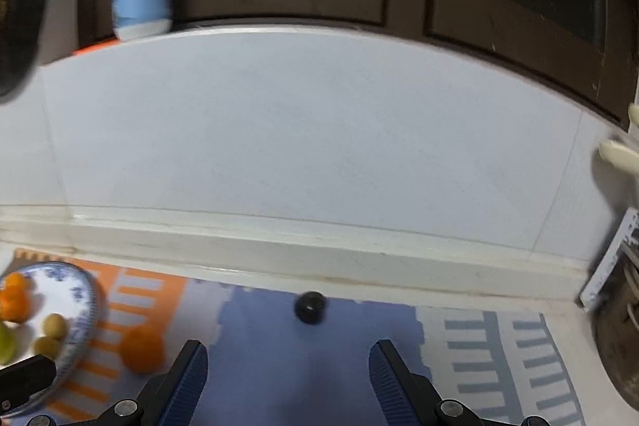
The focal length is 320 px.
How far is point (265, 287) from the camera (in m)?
0.325
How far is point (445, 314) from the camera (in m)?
0.296
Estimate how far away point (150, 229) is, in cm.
33.1
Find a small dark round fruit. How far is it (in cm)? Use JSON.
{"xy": [309, 307], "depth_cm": 27.8}
